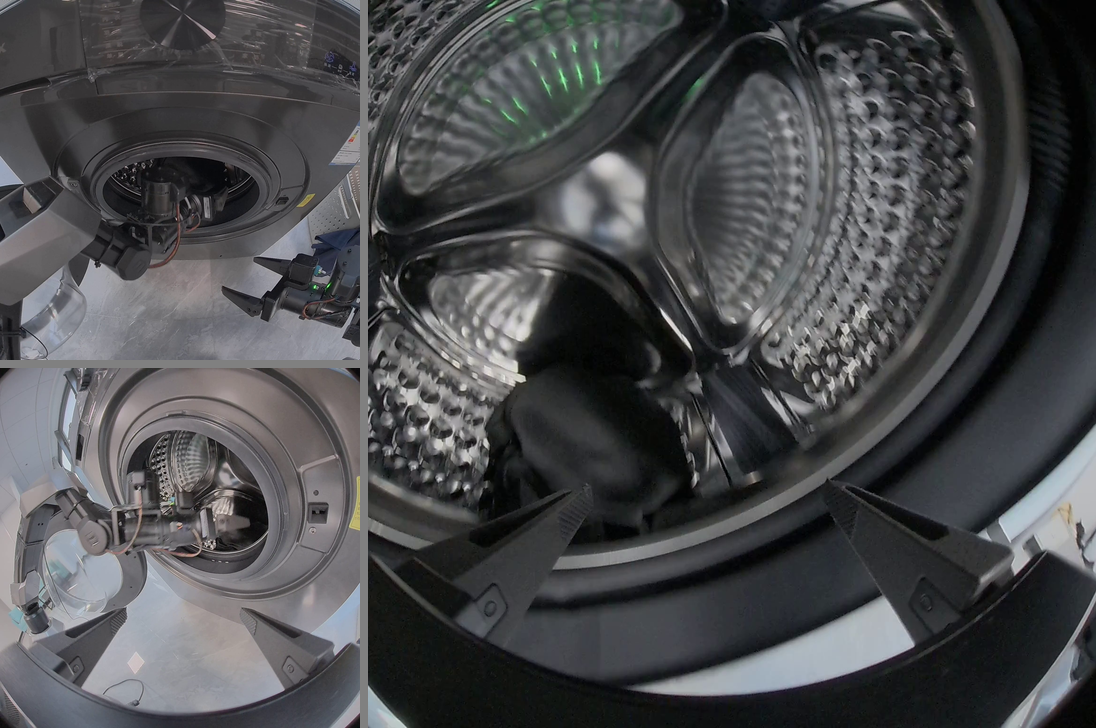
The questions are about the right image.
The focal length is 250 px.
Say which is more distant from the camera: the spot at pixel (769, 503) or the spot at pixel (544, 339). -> the spot at pixel (544, 339)
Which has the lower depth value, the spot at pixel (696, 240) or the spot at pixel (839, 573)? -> the spot at pixel (839, 573)
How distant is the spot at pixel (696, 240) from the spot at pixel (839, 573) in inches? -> 11.2 inches
